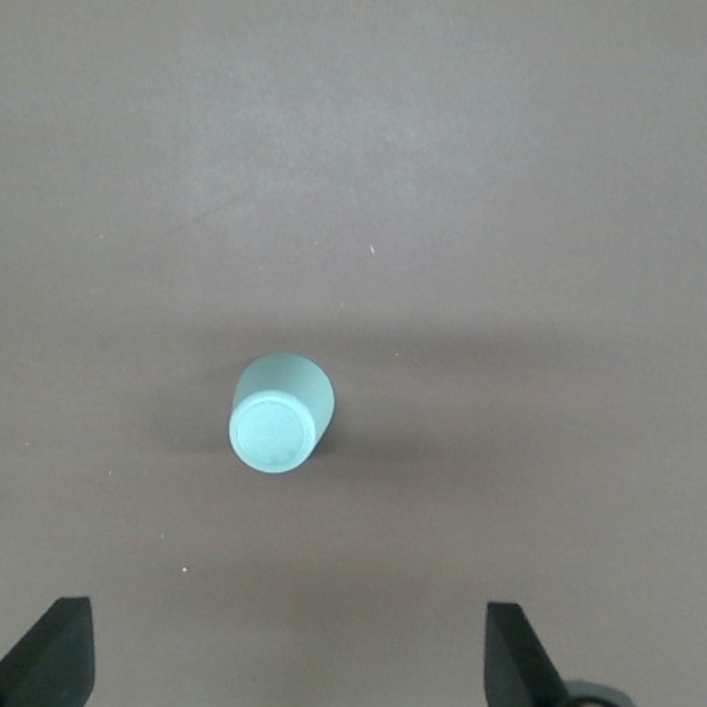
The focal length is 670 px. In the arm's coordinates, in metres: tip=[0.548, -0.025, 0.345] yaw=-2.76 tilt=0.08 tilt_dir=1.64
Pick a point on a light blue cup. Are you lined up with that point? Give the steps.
Light blue cup: at (285, 399)
Going straight down, the gripper lands at: (333, 364)
Error right in the picture ~ -0.029 m
Error up in the picture ~ -0.007 m
Picture right, in the arm's axes = (cos(yaw), sin(yaw)) = (cos(-2.76), sin(-2.76)) = (-0.928, -0.372)
Picture up, in the arm's axes = (-sin(yaw), cos(yaw)) = (0.372, -0.928)
Move = error right * picture right + error up * picture up = -0.029 * (-0.928, -0.372) + (-0.007) * (0.372, -0.928) = (0.024, 0.017) m
Goal = tip + move = (0.548, -0.025) + (0.024, 0.017) = (0.572, -0.008) m
Length of the move = sqrt(0.024**2 + 0.017**2) = 0.029 m
Lined up (within 0.02 m)? 0.029 >= 0.02, so no
